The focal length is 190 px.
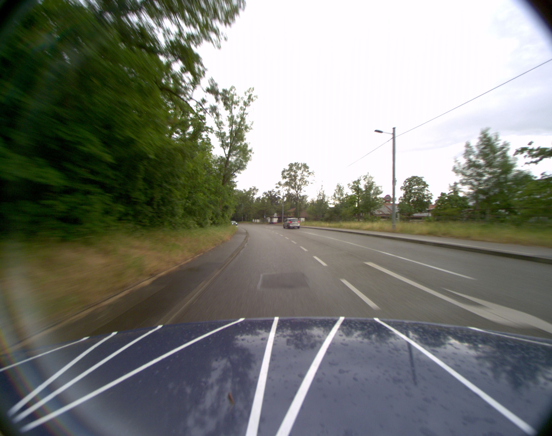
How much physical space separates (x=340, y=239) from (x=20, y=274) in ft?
45.4

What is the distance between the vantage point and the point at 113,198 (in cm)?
688

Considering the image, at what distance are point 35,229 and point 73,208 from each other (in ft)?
3.80

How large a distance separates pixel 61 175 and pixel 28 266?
2.19 meters

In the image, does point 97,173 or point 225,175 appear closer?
point 97,173

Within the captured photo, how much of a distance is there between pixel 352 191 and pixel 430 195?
19.7 meters

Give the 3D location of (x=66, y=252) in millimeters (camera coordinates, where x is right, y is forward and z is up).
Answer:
(-4960, 4556, -751)

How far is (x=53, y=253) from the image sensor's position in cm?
453

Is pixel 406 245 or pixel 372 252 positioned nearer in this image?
pixel 372 252

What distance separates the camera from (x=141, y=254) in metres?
5.90

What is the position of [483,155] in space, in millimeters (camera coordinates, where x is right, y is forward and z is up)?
(16620, 15595, 5185)

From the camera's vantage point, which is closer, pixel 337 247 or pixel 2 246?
pixel 2 246

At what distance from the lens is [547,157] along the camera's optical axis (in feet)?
91.9

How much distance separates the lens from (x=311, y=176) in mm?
51666

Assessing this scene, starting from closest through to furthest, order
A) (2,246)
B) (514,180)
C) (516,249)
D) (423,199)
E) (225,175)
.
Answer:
(2,246)
(516,249)
(514,180)
(225,175)
(423,199)

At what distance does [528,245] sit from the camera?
8.25 metres

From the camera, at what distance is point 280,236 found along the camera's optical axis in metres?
18.3

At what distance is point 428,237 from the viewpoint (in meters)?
12.9

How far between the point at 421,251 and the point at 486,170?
13.0 m

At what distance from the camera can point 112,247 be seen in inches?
207

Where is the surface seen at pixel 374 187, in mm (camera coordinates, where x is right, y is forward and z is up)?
(15133, 30120, 5042)

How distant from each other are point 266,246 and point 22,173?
9.61 m

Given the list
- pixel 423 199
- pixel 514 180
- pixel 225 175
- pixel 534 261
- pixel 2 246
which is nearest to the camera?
pixel 2 246
